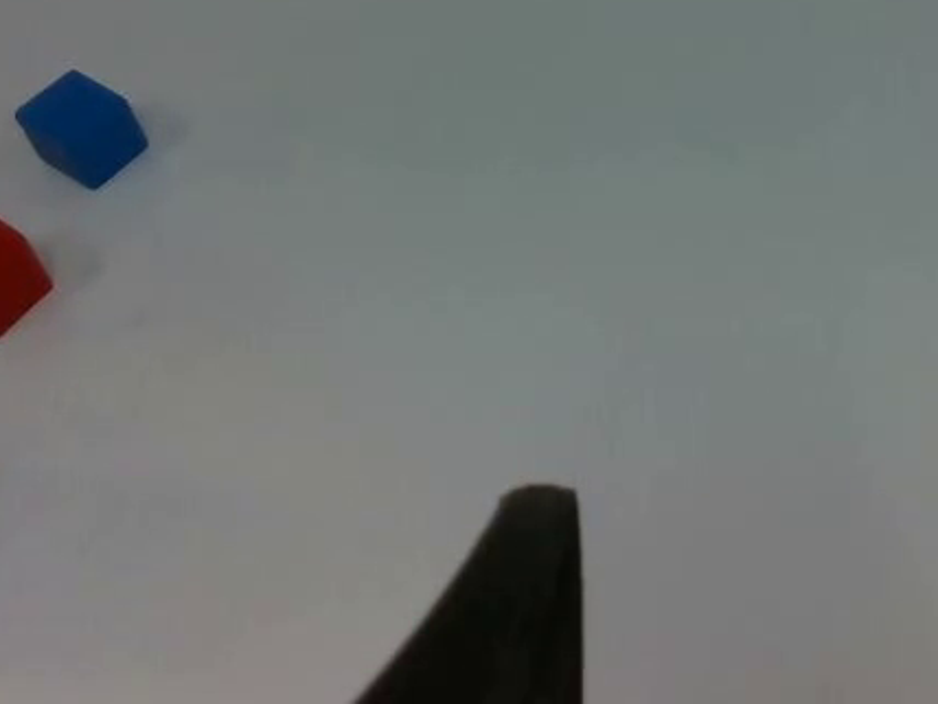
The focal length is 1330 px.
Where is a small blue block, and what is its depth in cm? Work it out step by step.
Pixel: (82, 128)
Edge pixels: (50, 87), (117, 170)
Span in pixels = √((117 − 50)² + (170 − 87)²) = 107 px
Real span ≈ 3.9 cm
Distance = focal length × real span ÷ span in pixels = 1330 × 3.9 ÷ 107 = 48.5 cm
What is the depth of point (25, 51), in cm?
56.4
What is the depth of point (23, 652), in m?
0.398
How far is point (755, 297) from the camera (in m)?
0.476
